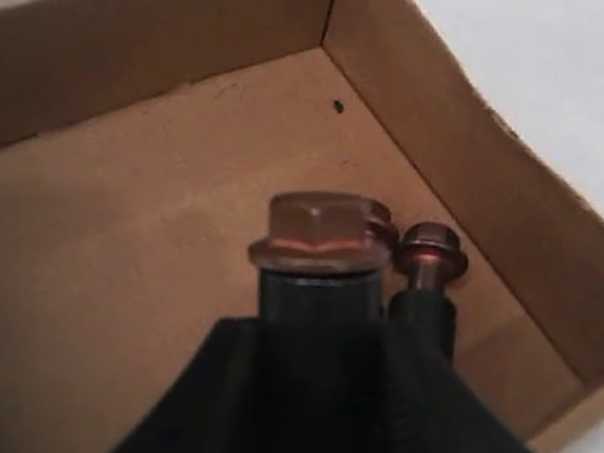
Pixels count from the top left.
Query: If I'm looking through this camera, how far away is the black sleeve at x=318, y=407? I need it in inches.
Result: around 4.2 in
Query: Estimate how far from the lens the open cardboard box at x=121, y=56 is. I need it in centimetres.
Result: around 22.3 cm
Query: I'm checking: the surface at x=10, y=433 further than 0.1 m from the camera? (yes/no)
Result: yes
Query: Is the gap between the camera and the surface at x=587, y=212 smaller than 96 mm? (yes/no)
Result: no
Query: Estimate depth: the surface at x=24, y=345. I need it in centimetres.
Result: around 19.8 cm
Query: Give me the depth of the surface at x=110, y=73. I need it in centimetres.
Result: around 22.6 cm
